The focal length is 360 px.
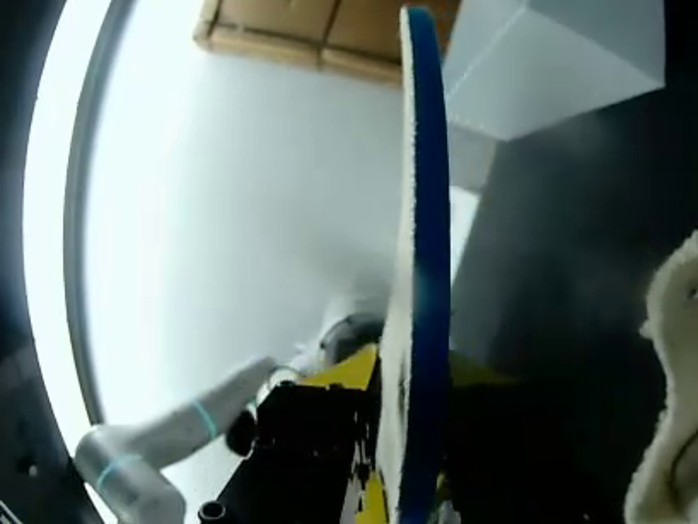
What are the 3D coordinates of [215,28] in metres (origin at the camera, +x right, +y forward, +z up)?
(-0.605, 1.213, 0.940)

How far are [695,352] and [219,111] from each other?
1682mm

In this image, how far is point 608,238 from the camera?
25.0 cm

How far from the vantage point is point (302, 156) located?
1.45 m

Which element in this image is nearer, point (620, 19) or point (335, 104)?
point (620, 19)

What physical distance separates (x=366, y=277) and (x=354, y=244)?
0.501 ft

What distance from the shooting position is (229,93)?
141.5cm

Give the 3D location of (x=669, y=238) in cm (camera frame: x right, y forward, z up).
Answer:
(21.8, 17.6, 1.0)

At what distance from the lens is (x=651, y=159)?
202mm

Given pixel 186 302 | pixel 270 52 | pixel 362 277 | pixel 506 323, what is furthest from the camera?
pixel 186 302

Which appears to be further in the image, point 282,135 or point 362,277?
point 362,277

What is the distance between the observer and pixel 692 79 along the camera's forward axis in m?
0.15

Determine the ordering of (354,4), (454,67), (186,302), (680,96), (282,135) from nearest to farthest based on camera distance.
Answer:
(680,96)
(454,67)
(354,4)
(282,135)
(186,302)

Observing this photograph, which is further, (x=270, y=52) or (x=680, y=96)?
(x=270, y=52)

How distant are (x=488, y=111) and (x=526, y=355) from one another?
31.9 cm

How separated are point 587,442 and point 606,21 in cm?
33.4

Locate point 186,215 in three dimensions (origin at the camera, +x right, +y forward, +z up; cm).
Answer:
(-77.6, 158.8, 19.6)

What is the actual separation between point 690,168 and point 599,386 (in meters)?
0.18

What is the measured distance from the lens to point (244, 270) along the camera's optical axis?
1621 millimetres

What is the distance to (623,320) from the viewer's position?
0.695 feet

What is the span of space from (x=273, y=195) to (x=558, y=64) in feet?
4.51

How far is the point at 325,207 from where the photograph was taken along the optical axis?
150.3cm

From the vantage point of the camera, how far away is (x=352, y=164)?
1.44 m
